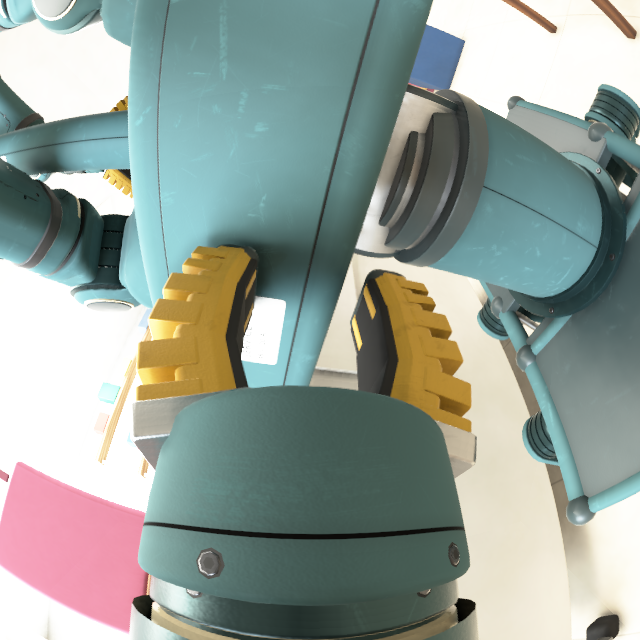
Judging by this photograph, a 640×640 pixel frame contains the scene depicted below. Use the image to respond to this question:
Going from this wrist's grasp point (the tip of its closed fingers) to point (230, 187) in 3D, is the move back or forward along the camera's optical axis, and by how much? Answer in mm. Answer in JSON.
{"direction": "back", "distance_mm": 24}

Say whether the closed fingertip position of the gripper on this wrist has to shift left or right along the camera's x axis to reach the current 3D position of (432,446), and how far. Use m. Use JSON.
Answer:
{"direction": "right", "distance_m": 0.025}

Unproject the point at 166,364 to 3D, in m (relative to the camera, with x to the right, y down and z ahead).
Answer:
(-0.036, 0.010, 0.062)

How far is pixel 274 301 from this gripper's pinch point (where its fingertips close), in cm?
2.1

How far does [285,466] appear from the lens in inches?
1.43

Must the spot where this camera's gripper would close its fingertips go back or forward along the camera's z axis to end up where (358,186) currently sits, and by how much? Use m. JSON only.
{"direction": "back", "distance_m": 0.022}

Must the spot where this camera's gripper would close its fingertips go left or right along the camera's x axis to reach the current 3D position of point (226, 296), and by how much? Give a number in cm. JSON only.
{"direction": "left", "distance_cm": 2.3}

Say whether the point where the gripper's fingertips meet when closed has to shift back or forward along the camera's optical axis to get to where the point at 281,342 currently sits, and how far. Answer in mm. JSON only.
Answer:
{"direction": "forward", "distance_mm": 35}

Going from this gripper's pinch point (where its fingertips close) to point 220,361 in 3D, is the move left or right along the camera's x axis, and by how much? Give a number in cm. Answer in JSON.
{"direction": "left", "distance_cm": 1.9}

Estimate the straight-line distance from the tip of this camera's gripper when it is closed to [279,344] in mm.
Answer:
44

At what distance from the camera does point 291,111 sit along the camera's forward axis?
76mm

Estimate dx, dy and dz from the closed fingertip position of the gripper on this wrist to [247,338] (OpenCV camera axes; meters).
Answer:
(-0.033, 0.016, 0.033)

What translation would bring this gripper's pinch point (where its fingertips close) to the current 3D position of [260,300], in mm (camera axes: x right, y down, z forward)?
(-22, -2, 14)

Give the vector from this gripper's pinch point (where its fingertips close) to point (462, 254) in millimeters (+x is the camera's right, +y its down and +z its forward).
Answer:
(112, -43, 84)

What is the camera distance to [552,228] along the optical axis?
17.3 cm

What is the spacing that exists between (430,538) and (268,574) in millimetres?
23

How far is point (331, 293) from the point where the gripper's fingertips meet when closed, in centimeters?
1.9

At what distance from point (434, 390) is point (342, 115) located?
0.085 m

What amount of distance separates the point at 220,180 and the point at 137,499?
3178 millimetres

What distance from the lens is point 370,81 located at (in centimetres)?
6.9
